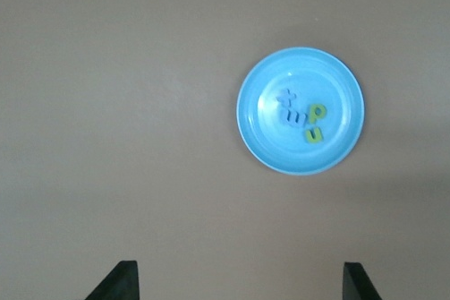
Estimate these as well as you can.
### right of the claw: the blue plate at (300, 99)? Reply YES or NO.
YES

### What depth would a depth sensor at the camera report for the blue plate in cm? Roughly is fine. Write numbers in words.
Fifty-six centimetres

